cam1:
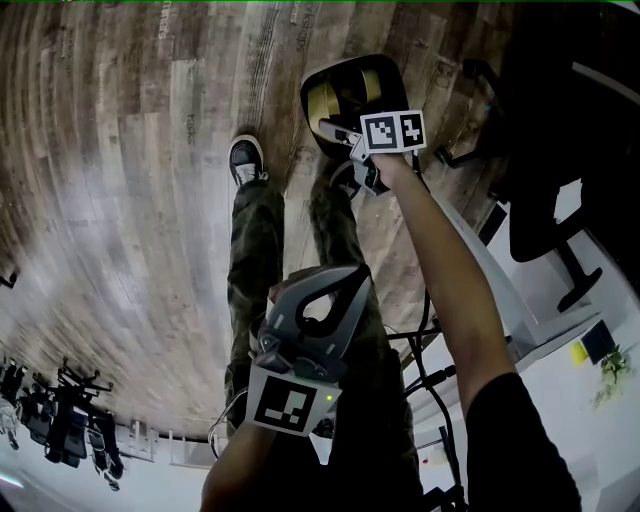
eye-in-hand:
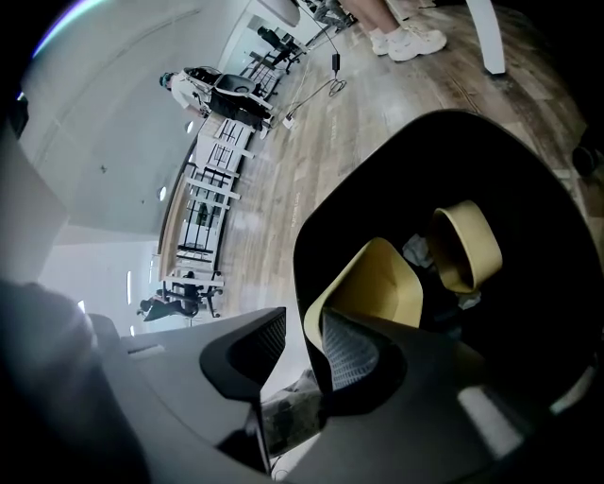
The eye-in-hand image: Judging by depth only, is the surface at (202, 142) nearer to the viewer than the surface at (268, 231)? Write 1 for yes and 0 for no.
0
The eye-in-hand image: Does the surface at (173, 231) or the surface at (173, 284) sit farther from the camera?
the surface at (173, 284)
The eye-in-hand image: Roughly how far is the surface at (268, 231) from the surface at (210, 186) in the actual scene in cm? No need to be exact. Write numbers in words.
one hundred twenty centimetres
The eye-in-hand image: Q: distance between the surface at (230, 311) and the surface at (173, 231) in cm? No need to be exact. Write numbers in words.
one hundred six centimetres
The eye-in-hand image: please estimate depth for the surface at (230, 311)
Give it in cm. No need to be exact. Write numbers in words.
one hundred twenty-two centimetres
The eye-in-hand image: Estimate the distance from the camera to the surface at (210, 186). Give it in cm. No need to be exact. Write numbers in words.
one hundred forty-four centimetres
